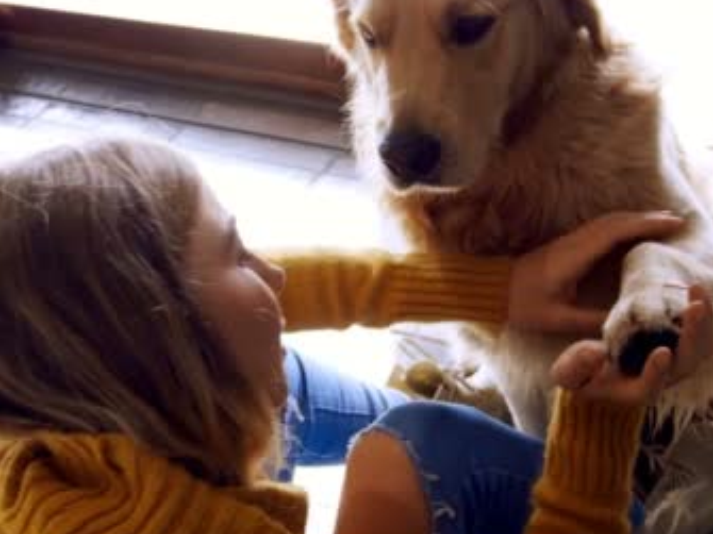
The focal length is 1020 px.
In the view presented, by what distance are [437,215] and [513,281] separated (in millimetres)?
150

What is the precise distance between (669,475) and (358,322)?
48 cm

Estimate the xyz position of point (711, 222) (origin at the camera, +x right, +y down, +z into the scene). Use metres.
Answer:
(0.43, -0.05, 1.25)

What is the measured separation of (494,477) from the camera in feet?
3.77

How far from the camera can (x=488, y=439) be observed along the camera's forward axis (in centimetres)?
116

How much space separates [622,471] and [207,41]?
5.94ft

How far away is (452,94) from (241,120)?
4.18 feet

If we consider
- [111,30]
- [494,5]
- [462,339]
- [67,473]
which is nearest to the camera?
[67,473]

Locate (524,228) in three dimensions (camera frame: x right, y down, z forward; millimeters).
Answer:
(205, -47, 1262)

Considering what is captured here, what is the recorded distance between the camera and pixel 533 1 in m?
1.15

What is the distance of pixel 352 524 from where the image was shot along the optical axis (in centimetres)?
105

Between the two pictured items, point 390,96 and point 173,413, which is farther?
point 390,96

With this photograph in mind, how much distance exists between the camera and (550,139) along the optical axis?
4.01ft

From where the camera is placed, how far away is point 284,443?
1128 mm

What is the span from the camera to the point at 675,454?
4.63 ft

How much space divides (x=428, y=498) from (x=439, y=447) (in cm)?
6

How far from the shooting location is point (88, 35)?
2598 millimetres

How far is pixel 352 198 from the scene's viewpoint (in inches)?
82.1

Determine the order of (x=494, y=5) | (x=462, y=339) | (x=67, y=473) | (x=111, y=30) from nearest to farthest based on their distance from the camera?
(x=67, y=473)
(x=494, y=5)
(x=462, y=339)
(x=111, y=30)

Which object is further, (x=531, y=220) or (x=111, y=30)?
(x=111, y=30)

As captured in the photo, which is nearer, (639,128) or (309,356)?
(639,128)

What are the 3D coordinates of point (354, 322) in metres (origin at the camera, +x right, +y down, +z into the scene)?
(0.00, 0.07, 1.28)

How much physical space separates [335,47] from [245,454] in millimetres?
718
